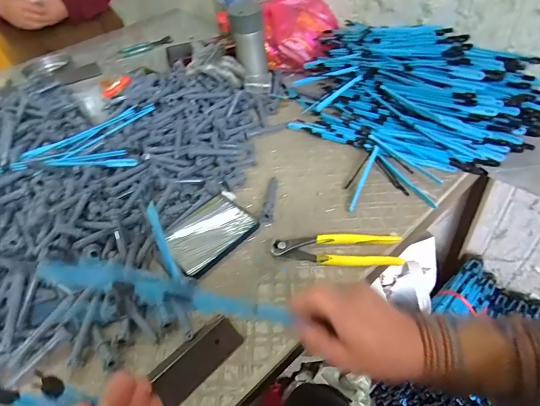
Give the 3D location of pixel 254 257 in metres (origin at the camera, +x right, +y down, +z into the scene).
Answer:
(-0.021, 0.074, 0.482)

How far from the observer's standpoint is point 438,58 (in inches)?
22.69

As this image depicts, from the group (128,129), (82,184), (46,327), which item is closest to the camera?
(46,327)

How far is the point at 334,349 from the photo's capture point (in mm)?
285

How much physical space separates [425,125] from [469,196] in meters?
0.333

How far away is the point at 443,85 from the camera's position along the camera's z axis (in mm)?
580

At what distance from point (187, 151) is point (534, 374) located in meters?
0.530

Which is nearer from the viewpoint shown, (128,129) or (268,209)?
(268,209)

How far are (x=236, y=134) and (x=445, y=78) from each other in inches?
14.46

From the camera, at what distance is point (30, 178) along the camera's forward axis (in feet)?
1.810

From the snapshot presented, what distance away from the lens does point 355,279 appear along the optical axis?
0.445 metres

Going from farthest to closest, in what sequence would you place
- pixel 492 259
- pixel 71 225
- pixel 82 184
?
1. pixel 492 259
2. pixel 82 184
3. pixel 71 225

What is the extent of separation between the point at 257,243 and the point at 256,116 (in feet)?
1.104

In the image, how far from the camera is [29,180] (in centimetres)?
54.5

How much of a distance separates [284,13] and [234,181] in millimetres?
456

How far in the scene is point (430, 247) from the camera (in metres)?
0.777

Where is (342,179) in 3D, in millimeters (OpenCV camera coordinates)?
(117, -38, 576)

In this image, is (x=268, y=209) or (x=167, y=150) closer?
(x=268, y=209)

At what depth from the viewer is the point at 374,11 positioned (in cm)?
75.2

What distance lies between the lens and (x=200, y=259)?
48.4cm

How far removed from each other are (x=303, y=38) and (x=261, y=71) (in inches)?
4.84

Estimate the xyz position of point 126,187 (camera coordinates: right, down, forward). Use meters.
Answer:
(-0.232, -0.026, 0.579)
